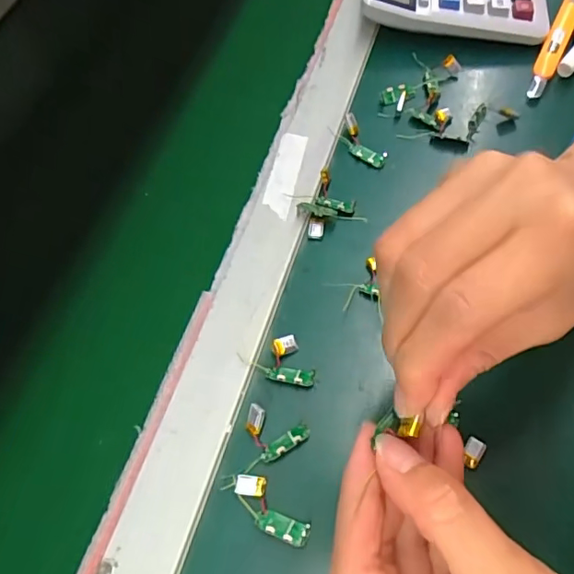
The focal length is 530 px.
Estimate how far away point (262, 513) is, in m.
0.272
